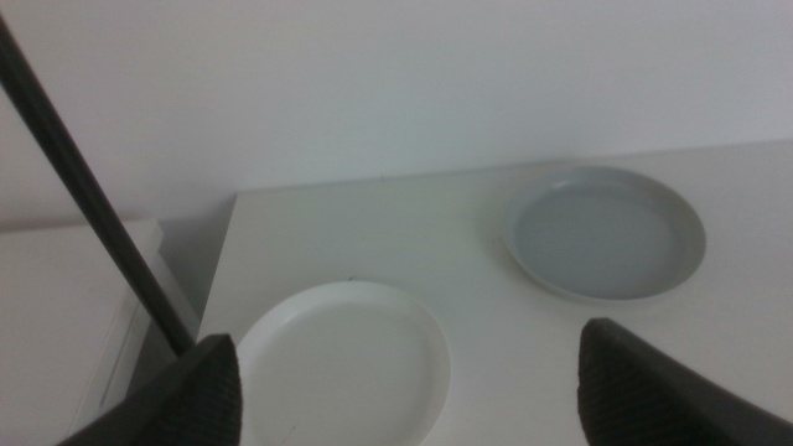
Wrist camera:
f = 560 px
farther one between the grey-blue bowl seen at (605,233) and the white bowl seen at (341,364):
The grey-blue bowl
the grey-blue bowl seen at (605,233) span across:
189mm
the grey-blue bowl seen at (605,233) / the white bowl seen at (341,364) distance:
291mm
